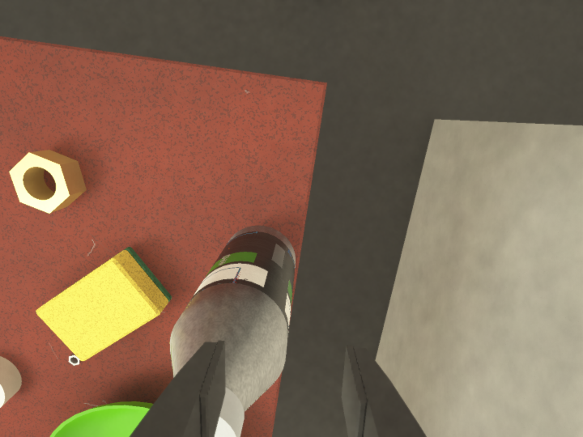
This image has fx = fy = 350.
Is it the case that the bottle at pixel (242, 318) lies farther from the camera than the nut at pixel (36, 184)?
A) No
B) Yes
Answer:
A
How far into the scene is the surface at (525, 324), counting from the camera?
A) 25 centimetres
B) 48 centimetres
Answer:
B
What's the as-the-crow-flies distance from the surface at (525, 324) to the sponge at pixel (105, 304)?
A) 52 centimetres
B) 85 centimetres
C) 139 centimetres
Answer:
A
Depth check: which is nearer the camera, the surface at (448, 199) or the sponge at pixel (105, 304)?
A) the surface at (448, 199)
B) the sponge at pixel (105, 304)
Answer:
B
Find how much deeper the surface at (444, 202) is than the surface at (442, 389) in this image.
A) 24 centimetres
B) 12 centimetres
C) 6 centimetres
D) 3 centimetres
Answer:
B
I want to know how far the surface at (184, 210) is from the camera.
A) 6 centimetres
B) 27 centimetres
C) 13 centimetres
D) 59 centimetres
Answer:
B
